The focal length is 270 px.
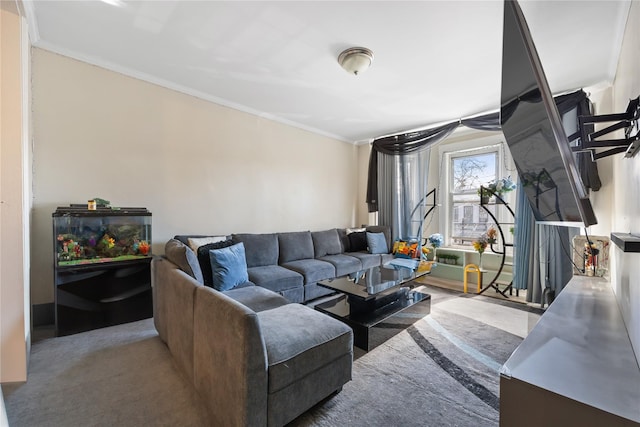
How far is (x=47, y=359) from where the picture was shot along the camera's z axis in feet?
6.42

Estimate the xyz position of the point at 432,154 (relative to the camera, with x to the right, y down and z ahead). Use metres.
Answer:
(2.00, -1.05, 4.76)

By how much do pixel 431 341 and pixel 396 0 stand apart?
2.65m

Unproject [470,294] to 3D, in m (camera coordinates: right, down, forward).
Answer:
(2.10, 1.13, 3.73)

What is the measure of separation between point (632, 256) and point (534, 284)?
2.59 meters

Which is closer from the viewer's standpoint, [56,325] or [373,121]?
[56,325]

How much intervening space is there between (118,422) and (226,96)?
322 cm

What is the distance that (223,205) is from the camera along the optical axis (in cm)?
355

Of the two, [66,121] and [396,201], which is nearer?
[66,121]

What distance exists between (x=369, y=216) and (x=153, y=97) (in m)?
3.92

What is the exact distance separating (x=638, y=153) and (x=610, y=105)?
2342mm

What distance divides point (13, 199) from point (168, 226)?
4.49 ft

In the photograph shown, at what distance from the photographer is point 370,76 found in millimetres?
2775

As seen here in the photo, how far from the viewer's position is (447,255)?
14.4 feet

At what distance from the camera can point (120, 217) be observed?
2576mm

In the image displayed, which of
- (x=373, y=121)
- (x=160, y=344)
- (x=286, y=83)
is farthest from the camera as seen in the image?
(x=373, y=121)

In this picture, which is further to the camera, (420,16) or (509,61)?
(420,16)

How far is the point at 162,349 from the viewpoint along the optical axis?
2.16 metres

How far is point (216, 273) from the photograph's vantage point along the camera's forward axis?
2.51 meters

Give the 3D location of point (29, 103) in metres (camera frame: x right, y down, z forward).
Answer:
(-2.45, -0.93, 2.26)

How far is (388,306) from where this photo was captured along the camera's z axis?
8.57 feet

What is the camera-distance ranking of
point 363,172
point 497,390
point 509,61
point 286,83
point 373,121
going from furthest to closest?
point 363,172, point 373,121, point 286,83, point 497,390, point 509,61

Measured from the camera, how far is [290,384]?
4.51 ft
